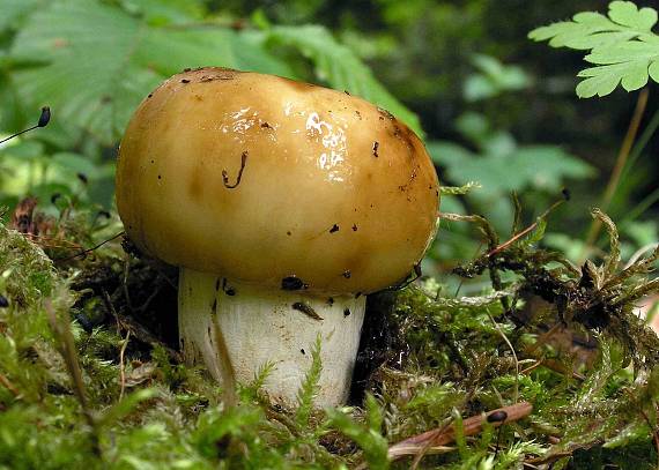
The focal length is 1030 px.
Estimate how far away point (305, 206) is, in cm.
21.7
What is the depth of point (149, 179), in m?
0.221
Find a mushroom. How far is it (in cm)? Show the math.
Location: (274, 217)
Edge pixels: (184, 72), (348, 390)
Span in the image = sqrt((348 - 184)^2 + (390 - 72)^2) = 358 px
True span ≈ 7.8 cm
Depth = focal length * true span / span in the image = 1030 * 7.8 / 358 = 22.4 cm
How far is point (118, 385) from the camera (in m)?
0.217
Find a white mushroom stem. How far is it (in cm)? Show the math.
Location: (268, 333)
Edge pixels: (178, 310), (356, 353)
Span in the image = sqrt((356 - 178)^2 + (353 - 310)^2) = 183 px
True span ≈ 4.2 cm
Depth = focal length * true span / span in the image = 1030 * 4.2 / 183 = 23.6 cm
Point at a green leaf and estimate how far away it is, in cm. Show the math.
Location: (341, 67)
Edge pixels: (273, 27), (422, 129)
Span in the image = sqrt((422 - 273)^2 + (129 - 27)^2) = 181 px
True span ≈ 6.1 cm
Depth = focal length * true span / span in the image = 1030 * 6.1 / 181 = 34.7 cm
